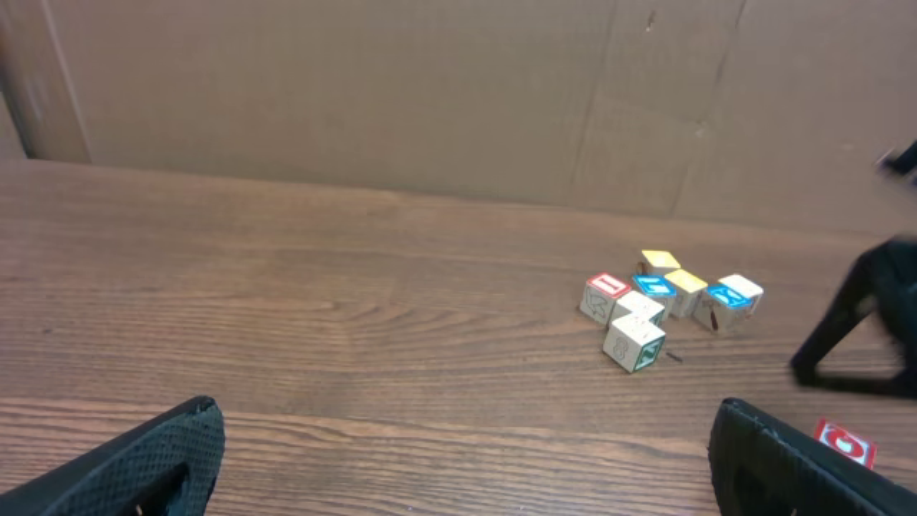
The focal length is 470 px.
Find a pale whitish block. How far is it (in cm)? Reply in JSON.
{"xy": [635, 337], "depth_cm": 34.9}
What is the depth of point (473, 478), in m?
0.268
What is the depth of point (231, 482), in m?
0.252
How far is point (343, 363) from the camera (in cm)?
33.8
